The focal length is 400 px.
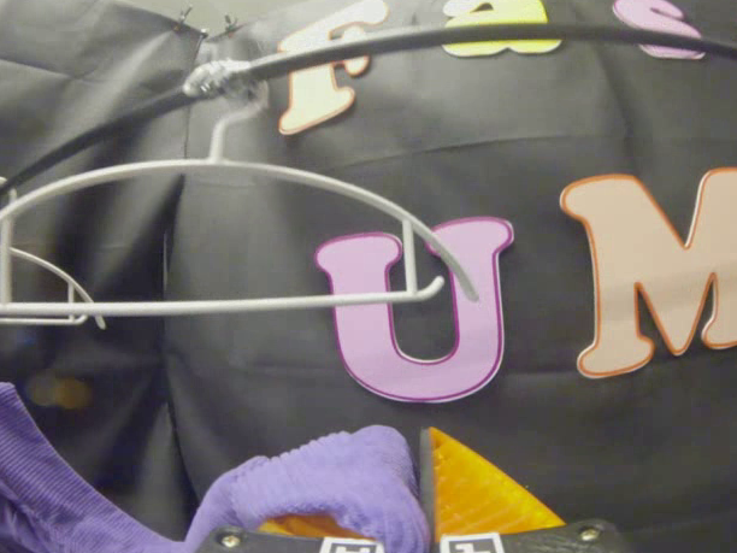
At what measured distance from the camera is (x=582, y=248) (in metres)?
0.469

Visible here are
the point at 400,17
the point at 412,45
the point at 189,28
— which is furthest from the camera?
the point at 189,28

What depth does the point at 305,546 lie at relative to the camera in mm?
66

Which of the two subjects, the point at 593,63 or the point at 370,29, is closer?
the point at 593,63

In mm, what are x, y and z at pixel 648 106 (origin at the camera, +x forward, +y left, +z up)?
(447, -450, 318)

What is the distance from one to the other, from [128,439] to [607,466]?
2.562 feet

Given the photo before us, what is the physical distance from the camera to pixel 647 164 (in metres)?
0.438

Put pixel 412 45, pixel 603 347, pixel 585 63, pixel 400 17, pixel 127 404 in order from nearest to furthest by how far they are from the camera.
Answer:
pixel 412 45, pixel 603 347, pixel 585 63, pixel 127 404, pixel 400 17

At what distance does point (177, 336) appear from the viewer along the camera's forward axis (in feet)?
2.196

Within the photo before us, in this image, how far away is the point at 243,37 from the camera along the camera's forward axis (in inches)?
31.73

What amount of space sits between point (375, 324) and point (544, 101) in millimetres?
491

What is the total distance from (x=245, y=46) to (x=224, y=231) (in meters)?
0.585

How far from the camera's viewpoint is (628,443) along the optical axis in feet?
1.356

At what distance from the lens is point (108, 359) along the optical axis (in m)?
0.551

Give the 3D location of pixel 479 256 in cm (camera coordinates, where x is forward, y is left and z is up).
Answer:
(52.5, -15.6, 3.3)

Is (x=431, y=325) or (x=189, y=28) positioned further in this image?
(x=189, y=28)

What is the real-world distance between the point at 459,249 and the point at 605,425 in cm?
36.5

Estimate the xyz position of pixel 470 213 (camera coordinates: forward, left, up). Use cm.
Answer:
(54.0, -14.7, 10.4)

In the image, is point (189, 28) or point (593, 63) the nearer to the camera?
point (593, 63)

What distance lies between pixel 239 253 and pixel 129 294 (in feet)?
0.748

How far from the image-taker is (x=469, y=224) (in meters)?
0.533

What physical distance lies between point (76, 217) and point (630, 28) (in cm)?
76.3

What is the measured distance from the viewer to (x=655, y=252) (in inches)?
16.41
